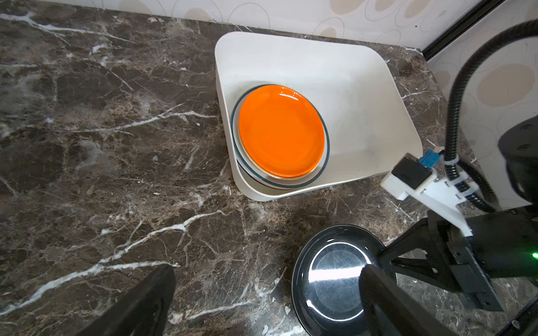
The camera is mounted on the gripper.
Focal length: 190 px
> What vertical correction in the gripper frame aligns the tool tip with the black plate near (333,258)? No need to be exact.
17 centimeters down
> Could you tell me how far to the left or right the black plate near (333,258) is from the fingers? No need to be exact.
11 centimeters to the right
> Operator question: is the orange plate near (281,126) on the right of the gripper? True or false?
true
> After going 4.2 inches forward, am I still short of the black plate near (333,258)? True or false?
true
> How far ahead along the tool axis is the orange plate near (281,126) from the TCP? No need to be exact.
25 centimeters
